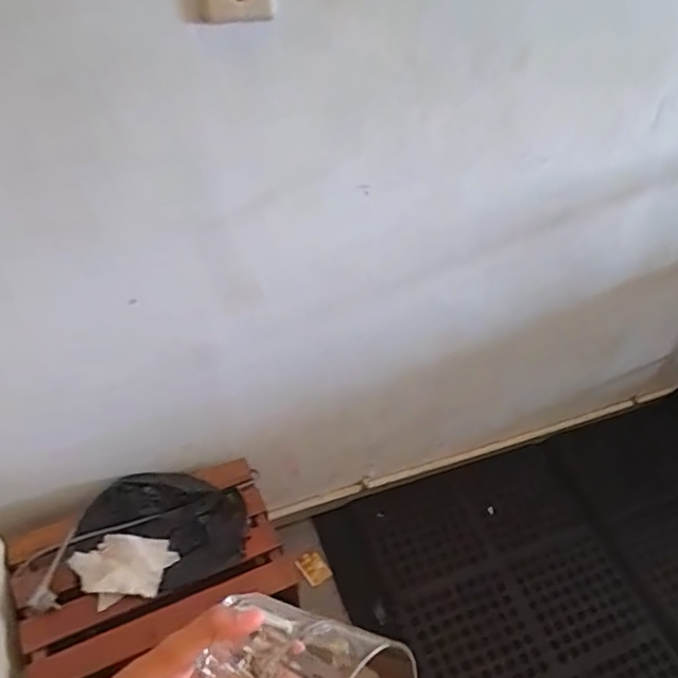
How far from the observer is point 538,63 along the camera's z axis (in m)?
0.870

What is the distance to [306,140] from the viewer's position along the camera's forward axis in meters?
0.871

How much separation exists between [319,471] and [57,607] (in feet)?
2.080

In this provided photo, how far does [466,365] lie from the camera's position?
1.368 metres

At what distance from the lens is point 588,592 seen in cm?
147.8

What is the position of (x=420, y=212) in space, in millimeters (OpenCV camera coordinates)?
(137, -202, 1005)

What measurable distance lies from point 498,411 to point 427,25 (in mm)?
1030

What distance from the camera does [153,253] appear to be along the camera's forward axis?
0.925 meters

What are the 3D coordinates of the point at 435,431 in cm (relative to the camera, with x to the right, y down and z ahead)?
(25.3, 24.3, 152.6)

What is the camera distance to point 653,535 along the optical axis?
1.614 m

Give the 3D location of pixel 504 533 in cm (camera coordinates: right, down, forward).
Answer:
(45.9, 53.9, 158.7)

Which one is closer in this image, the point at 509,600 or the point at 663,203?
the point at 663,203

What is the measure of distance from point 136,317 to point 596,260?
89.8 cm

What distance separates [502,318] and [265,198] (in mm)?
612

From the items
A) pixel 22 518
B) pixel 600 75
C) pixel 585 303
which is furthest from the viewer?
pixel 585 303

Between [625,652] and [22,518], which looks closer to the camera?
[22,518]

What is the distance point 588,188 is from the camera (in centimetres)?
107.5

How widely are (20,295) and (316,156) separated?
0.472 meters

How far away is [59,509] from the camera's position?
1203mm

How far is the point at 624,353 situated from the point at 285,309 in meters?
0.974

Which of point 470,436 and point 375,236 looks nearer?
point 375,236

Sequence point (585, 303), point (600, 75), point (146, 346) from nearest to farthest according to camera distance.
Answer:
point (600, 75) < point (146, 346) < point (585, 303)

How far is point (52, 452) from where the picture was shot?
1.137m
